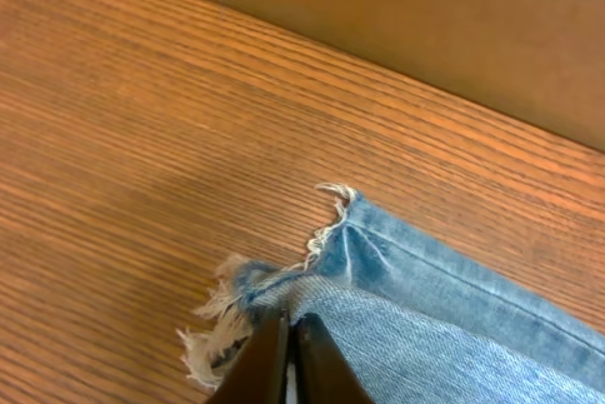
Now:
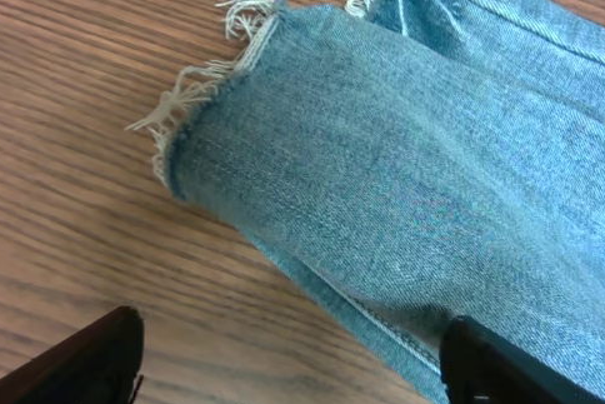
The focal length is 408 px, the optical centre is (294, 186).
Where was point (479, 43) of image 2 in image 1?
[399, 272]
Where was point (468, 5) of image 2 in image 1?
[390, 247]
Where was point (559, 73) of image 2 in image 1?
[454, 294]
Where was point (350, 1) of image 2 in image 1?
[311, 241]
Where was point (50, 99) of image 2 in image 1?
[85, 304]
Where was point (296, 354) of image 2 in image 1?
out of view
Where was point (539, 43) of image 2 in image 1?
[439, 273]
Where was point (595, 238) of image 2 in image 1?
out of view
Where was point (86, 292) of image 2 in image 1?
out of view
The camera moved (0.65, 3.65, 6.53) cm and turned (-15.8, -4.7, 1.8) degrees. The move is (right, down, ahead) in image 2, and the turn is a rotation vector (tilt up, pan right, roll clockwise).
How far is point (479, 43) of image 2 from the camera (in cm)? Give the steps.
Match in image 1: (399, 272)
Lens distortion: small
With the camera's turn undone = (399, 272) rotated by (15.8, 4.7, -1.8) degrees = (434, 155)
Disparity in y = 155 - 43 = 112 px
Pixels from centre = 155 - 186 = -31 px
Depth = (focal length * move down - pixels from centre * move ahead) / disparity = (408 * 3.65 - (-31) * 6.53) / 112 = (1489.2 - (-202.43)) / 112 = 1691.63 / 112 = 15.1 cm
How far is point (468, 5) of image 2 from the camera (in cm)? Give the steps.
Match in image 1: (390, 247)
Lens distortion: small
With the camera's turn undone = (390, 247) rotated by (15.8, 4.7, -1.8) degrees = (426, 130)
Disparity in y = 130 - 5 = 125 px
Pixels from centre = 130 - 186 = -56 px
Depth = (focal length * move down - pixels from centre * move ahead) / disparity = (408 * 3.65 - (-56) * 6.53) / 125 = (1489.2 - (-365.68)) / 125 = 1854.88 / 125 = 14.8 cm
